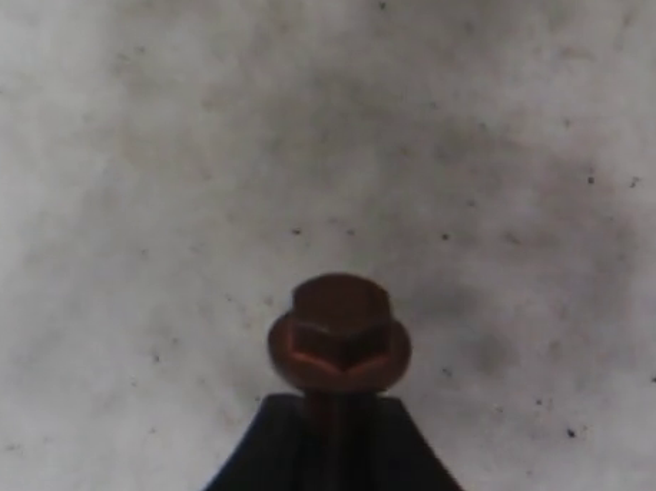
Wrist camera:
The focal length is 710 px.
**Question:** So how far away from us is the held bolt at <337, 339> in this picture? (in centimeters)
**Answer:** Maybe 8.8 centimeters.

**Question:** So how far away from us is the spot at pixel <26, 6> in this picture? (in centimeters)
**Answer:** Maybe 12.2 centimeters.

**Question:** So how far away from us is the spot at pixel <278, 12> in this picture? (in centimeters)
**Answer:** Maybe 12.0 centimeters.

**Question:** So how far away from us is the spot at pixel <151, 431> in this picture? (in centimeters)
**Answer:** Maybe 13.3 centimeters.

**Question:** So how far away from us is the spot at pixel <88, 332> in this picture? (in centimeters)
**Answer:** Maybe 13.0 centimeters.

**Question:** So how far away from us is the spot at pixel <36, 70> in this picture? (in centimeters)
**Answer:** Maybe 12.3 centimeters.

